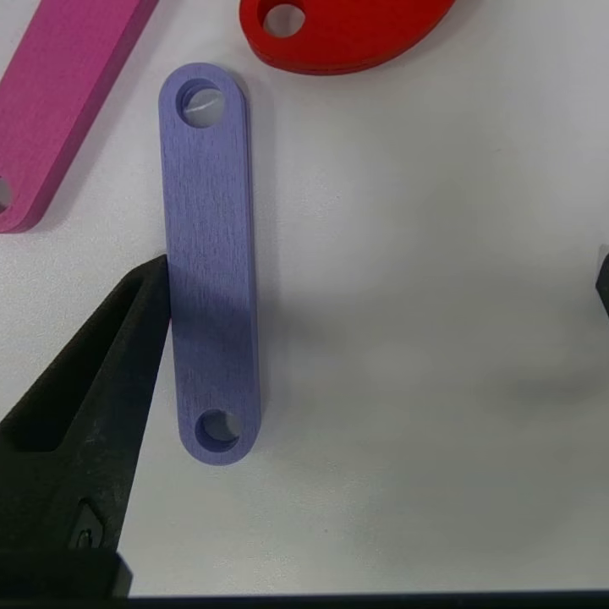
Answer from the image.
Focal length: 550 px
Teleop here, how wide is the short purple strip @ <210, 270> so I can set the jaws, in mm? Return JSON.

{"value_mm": 20}

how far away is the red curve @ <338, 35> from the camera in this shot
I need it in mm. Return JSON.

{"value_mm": 115}

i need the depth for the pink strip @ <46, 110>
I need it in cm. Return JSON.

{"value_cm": 11.5}

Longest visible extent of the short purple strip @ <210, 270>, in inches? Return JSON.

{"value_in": 3.5}

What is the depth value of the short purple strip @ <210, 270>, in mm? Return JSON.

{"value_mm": 120}

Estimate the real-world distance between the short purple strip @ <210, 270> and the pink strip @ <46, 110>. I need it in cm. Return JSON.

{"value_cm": 4.8}

